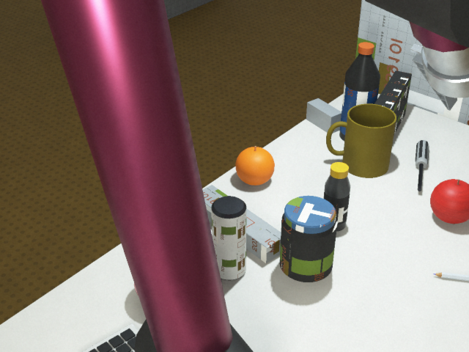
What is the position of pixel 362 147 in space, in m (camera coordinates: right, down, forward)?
(0.239, -0.054, 1.248)

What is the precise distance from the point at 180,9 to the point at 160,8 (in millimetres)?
3168

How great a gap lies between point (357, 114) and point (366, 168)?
109 mm

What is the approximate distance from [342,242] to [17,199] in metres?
1.431

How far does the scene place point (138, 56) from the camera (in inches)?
18.22

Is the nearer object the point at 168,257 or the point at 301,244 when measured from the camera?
the point at 168,257

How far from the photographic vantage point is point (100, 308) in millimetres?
1011

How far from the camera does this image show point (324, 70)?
301.0 centimetres

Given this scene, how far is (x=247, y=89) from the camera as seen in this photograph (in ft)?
9.401

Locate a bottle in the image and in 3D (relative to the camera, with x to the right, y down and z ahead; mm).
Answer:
(338, 192), at (173, 27, 1106)

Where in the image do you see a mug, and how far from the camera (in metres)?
(365, 141), 1.238 metres

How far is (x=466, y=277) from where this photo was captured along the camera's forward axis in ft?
3.445

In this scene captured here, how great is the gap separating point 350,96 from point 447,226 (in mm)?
328

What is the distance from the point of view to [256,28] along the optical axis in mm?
3391

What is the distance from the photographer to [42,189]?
2.281m

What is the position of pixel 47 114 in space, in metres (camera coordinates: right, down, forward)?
(-0.754, -0.247, 2.695)

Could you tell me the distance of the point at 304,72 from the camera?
9.801ft

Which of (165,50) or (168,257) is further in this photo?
(168,257)

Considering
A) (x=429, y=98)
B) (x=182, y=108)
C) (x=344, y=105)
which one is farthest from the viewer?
(x=429, y=98)
